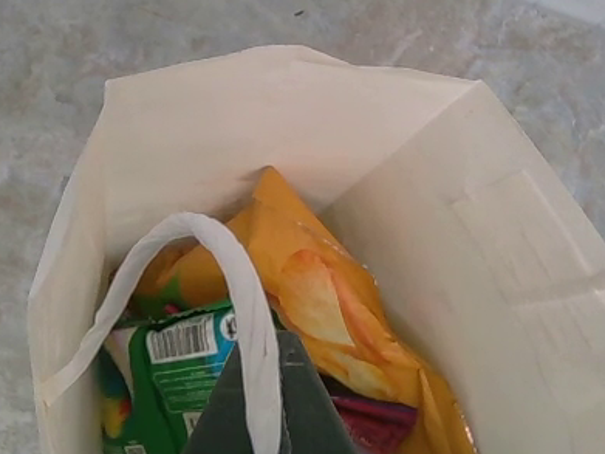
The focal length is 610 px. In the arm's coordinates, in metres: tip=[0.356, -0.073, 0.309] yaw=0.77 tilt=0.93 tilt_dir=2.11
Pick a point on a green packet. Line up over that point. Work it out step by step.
Green packet: pixel (160, 368)
Going straight down, the gripper lands at: (135, 404)
Error right in the picture: about 0.009 m
Error up in the picture: about 0.015 m
Picture right, in the arm's axes = (cos(yaw), sin(yaw)) = (cos(0.77), sin(0.77)) = (0.718, 0.696)
Picture up, in the arm's axes = (-sin(yaw), cos(yaw)) = (-0.696, 0.718)
Move = error right * picture right + error up * picture up = 0.009 * (0.718, 0.696) + 0.015 * (-0.696, 0.718) = (-0.004, 0.017) m
Goal = tip + move = (0.356, -0.073) + (-0.004, 0.017) = (0.352, -0.056) m
Length of the move = sqrt((-0.004)^2 + 0.017^2) = 0.017 m
Lined up to begin with (within 0.02 m)? 0.017 < 0.02, so yes
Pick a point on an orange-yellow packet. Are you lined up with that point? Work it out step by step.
Orange-yellow packet: pixel (325, 298)
Going straight down, the gripper lands at: (135, 404)
Error right in the picture: about 0.067 m
Error up in the picture: about 0.039 m
Picture right, in the arm's axes = (cos(yaw), sin(yaw)) = (cos(0.77), sin(0.77)) = (0.718, 0.696)
Picture up, in the arm's axes = (-sin(yaw), cos(yaw)) = (-0.696, 0.718)
Move = error right * picture right + error up * picture up = 0.067 * (0.718, 0.696) + 0.039 * (-0.696, 0.718) = (0.021, 0.075) m
Goal = tip + move = (0.356, -0.073) + (0.021, 0.075) = (0.377, 0.002) m
Length of the move = sqrt(0.021^2 + 0.075^2) = 0.078 m
Lined up (within 0.02 m)? 0.078 >= 0.02, so no
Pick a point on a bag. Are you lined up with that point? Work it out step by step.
Bag: pixel (503, 287)
Going straight down, the gripper lands at: (135, 404)
Error right in the picture: about 0.104 m
Error up in the picture: about 0.033 m
Picture right, in the arm's axes = (cos(yaw), sin(yaw)) = (cos(0.77), sin(0.77)) = (0.718, 0.696)
Picture up, in the arm's axes = (-sin(yaw), cos(yaw)) = (-0.696, 0.718)
Move = error right * picture right + error up * picture up = 0.104 * (0.718, 0.696) + 0.033 * (-0.696, 0.718) = (0.052, 0.096) m
Goal = tip + move = (0.356, -0.073) + (0.052, 0.096) = (0.408, 0.023) m
Length of the move = sqrt(0.052^2 + 0.096^2) = 0.109 m
Lined up (within 0.02 m)? 0.109 >= 0.02, so no
